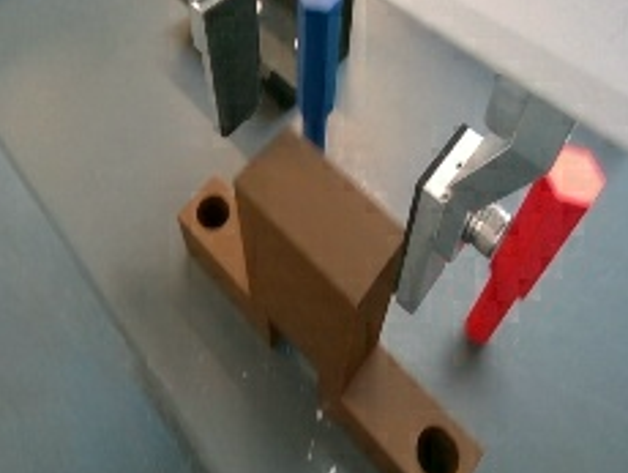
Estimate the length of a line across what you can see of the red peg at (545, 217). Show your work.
Physical size ~ 9.9 cm
Edge pixels: (465, 329), (592, 154)
Size in the image = sqrt((592 - 465)**2 + (329 - 154)**2) = 216 px
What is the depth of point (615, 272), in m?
0.260
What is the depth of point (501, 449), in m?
0.220
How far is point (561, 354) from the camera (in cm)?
24.0
